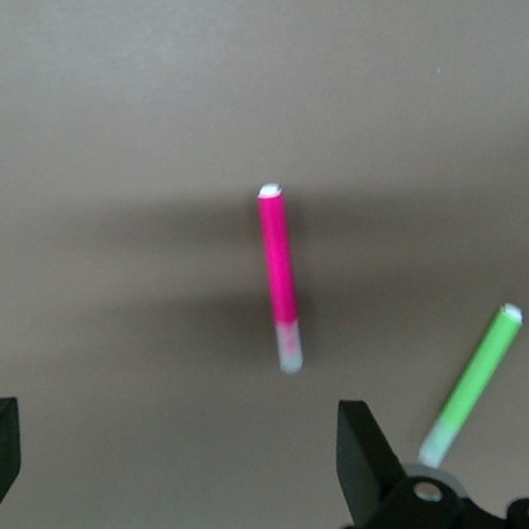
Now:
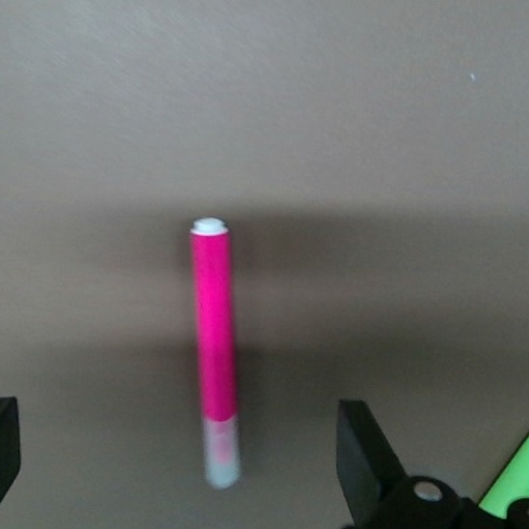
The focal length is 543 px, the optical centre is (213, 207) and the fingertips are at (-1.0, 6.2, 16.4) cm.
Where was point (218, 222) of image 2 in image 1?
[275, 187]
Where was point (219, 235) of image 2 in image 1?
[278, 196]
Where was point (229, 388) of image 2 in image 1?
[292, 301]
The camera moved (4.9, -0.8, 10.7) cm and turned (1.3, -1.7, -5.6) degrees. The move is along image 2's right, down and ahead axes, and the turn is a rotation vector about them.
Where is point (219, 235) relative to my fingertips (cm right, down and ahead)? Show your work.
In image 1: (278, 196)
Lens distortion: small
Without the rotation = (278, 196) rotated by (-1.3, 1.7, 5.6) degrees = (295, 215)
Parallax in x = 295 - 219 = 76 px
Pixels from centre = 295 - 213 = 82 px
Depth = (focal length * move right - pixels from centre * move ahead) / parallax = (543 * 4.9 - 82 * 10.7) / 76 = (2660.7 - 877.4) / 76 = 1783.3 / 76 = 23.5 cm
Right of the camera = (x - centre x) * depth / focal length = (219 - 213) * 23.5 / 543 = 0.3 cm
Down from the camera = (y - centre y) * depth / focal length = (235 - 207) * 23.5 / 543 = 1.2 cm
Offset = (right, down, depth) - fingertips = (0.3, 1.2, 23.5) - (-1.0, 6.2, 16.4) = (1.3, -5.0, 7.1) cm
Between the fingers? no
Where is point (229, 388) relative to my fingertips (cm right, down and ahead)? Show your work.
In image 1: (292, 301)
Lens distortion: small
Without the rotation = (292, 301) rotated by (-1.3, 1.7, 5.6) degrees = (299, 322)
Parallax in x = 299 - 229 = 70 px
Pixels from centre = 299 - 213 = 86 px
Depth = (focal length * move right - pixels from centre * move ahead) / parallax = (543 * 4.9 - 86 * 10.7) / 70 = (2660.7 - 920.2) / 70 = 1740.5 / 70 = 24.9 cm
Right of the camera = (x - centre x) * depth / focal length = (229 - 213) * 24.9 / 543 = 0.7 cm
Down from the camera = (y - centre y) * depth / focal length = (388 - 207) * 24.9 / 543 = 8.3 cm
Offset = (right, down, depth) - fingertips = (0.7, 8.3, 24.9) - (-1.0, 6.2, 16.4) = (1.7, 2.1, 8.5) cm
Between the fingers? no
